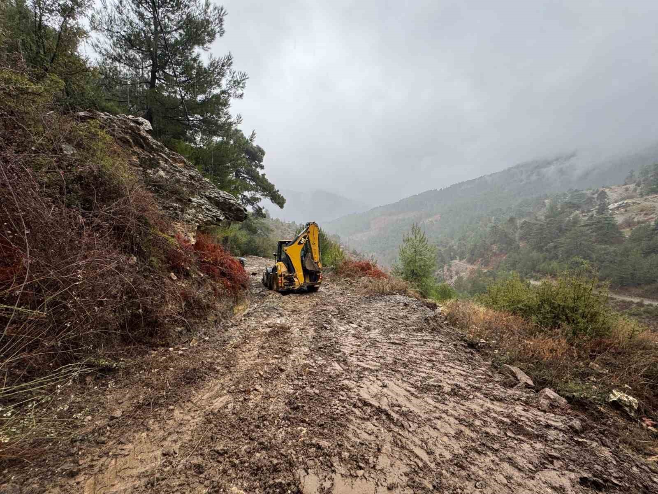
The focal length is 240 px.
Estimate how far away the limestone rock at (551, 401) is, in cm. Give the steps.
Endpoints: (538, 402), (567, 402)
True size ≈ 33.2 cm
Size in the image = 567 − 538 = 29 px
Depth = focal length × true size / size in the image = 240 × 33.2 / 29 = 274.8 cm
